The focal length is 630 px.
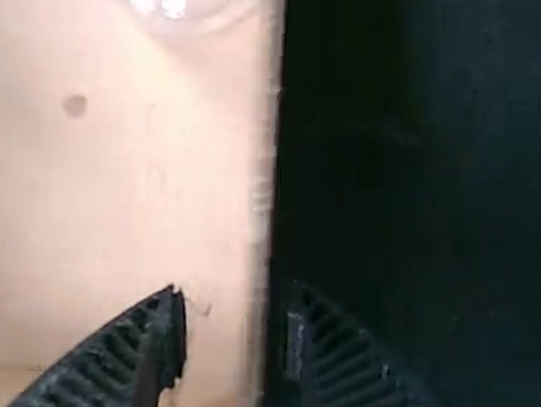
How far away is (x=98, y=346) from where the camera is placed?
0.361 feet

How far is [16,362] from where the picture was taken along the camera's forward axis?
155 mm

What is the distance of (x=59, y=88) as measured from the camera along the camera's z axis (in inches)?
6.32

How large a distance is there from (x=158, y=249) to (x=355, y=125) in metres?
0.057

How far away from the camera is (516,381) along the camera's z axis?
5.90 inches

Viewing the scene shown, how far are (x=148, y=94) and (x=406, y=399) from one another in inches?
3.82

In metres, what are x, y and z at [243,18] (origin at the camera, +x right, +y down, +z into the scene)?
(-0.007, -0.045, 0.156)

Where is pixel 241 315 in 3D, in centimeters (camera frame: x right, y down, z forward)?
(-0.7, 2.6, 14.5)

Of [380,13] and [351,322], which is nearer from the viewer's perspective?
[351,322]

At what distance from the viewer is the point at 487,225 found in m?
0.152

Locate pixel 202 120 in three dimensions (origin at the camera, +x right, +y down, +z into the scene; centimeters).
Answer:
(-1.7, -2.0, 15.6)

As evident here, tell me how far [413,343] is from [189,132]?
7.4cm

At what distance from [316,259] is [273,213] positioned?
0.051ft

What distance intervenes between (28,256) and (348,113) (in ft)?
0.290

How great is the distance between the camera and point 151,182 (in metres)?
0.157

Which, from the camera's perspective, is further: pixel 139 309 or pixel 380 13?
pixel 380 13

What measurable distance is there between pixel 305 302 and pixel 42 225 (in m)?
0.075

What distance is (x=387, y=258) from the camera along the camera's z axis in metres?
0.154

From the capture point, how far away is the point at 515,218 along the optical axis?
0.496 ft

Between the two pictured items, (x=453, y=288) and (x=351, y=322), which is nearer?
(x=351, y=322)

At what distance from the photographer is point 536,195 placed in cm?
15.1
